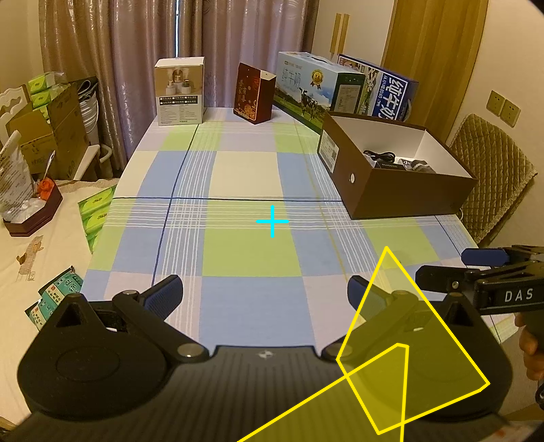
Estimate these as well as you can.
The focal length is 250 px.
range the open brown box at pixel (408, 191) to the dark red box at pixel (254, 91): 48.1cm
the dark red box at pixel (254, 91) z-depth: 65.3cm
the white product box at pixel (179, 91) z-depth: 60.0cm
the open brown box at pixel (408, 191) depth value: 44.0cm
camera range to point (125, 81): 125.2cm
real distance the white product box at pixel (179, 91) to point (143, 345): 68.9cm
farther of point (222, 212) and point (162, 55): point (162, 55)
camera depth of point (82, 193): 81.3cm
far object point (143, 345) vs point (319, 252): point (319, 252)
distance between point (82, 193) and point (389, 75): 117.9cm
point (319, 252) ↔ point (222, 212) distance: 18.6cm
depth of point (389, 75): 63.0cm
